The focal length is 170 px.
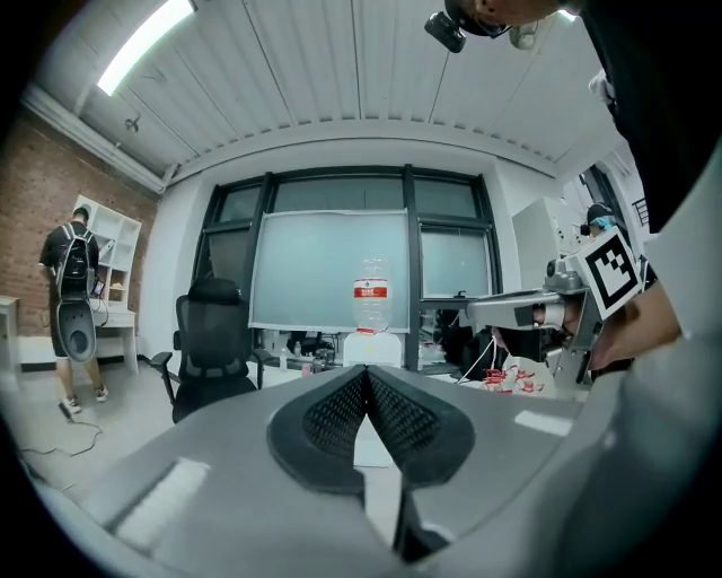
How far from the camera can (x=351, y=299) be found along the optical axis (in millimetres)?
1548

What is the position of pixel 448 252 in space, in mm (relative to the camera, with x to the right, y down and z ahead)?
(845, -332, 1560)

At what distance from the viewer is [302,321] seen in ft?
5.059

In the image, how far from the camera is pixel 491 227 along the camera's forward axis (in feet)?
4.873

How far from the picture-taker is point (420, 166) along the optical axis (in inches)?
63.30

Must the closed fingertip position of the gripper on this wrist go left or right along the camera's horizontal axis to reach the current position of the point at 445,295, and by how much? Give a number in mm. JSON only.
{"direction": "right", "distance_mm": 760}

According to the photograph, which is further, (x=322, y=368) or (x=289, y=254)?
(x=289, y=254)

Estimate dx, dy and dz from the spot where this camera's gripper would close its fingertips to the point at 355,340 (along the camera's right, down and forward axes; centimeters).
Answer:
(-4.1, 22.1, 72.5)

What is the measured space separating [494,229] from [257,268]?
2.496 meters

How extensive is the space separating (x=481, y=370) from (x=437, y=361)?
1.455 feet

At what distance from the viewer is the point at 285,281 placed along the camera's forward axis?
1.587m

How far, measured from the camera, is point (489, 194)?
1503mm

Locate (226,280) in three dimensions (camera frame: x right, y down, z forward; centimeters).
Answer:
(-95.9, -3.9, 101.6)

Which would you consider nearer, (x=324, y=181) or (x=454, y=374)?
(x=454, y=374)

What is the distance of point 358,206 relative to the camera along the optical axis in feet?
5.648

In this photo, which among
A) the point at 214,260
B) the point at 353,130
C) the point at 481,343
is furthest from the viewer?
the point at 214,260

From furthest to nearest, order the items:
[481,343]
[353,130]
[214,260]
[214,260], [353,130], [481,343]

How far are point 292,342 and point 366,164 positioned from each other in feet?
6.697

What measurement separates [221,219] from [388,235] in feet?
6.929

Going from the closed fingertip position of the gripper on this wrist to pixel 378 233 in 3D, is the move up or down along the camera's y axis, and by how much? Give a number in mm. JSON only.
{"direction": "up", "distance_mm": 568}

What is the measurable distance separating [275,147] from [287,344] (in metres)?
2.070

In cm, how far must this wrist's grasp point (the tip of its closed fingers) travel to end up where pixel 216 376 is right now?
136.8

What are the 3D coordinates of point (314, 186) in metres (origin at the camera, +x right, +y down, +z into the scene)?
(-0.557, -1.146, 1.770)

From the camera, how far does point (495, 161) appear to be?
131.8cm

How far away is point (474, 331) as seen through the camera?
151.5 centimetres

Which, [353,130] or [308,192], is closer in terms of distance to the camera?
[353,130]

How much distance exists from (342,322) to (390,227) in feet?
3.350
